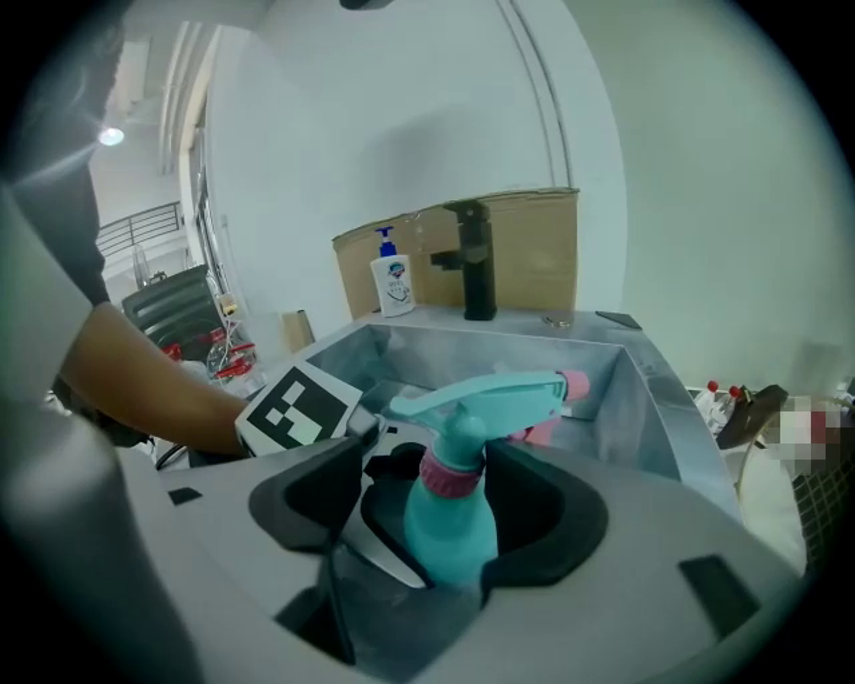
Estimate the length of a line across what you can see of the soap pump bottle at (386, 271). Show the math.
Real size ~ 7.6 cm
Opposite edges: (371, 274), (409, 269)
Size in the image = sqrt((409 - 371)**2 + (274 - 269)**2) = 38 px
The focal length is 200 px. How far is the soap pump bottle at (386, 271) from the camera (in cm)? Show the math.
Distance = focal length * real size / size in the image = 200 * 7.6 / 38 = 40.0 cm
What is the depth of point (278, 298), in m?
0.965
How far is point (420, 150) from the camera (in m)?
0.341
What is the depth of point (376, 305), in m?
0.578
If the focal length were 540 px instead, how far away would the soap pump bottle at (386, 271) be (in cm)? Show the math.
Distance = focal length * real size / size in the image = 540 * 7.6 / 38 = 108.0 cm
